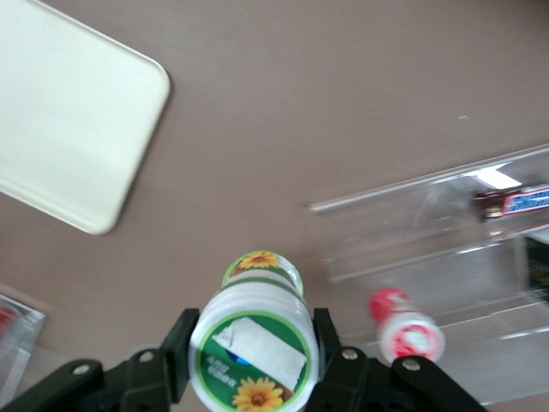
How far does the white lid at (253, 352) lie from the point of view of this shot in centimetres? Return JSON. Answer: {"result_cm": 12.7}
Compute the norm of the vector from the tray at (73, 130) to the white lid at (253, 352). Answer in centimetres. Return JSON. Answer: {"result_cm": 47.9}
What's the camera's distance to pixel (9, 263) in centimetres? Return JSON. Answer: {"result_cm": 50.9}
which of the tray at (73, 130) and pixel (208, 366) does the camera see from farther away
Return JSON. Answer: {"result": "tray at (73, 130)"}
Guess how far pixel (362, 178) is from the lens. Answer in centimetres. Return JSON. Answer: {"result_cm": 47.5}
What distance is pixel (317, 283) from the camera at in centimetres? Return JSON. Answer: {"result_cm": 50.1}
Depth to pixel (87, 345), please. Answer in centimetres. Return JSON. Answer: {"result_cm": 52.8}
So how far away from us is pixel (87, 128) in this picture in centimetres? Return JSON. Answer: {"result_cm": 47.2}
